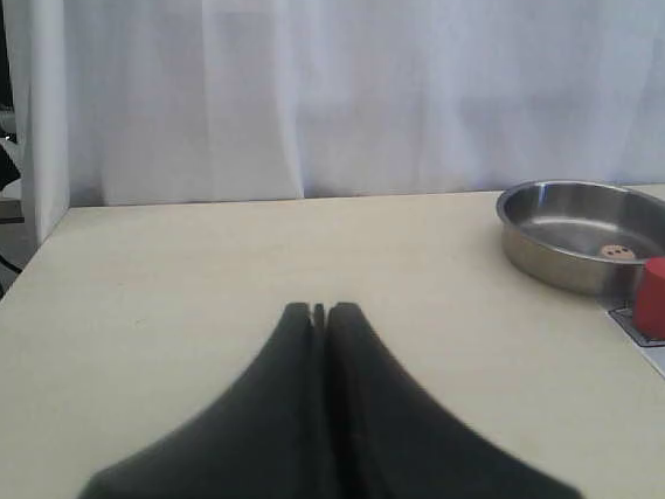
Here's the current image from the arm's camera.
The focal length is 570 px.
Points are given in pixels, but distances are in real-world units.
The Euclidean distance from the spot at pixel (561, 394) to the spot at pixel (313, 344) measures 349 mm.
From the viewpoint of this photo, the spot at pixel (350, 241) is 608 mm away.
The spot at pixel (350, 241) and the spot at pixel (357, 233) are 20 mm apart.
The camera sees the spot at pixel (357, 233) at a depth of 624 mm.
The distance from the camera to the spot at pixel (246, 233) is 631 mm.
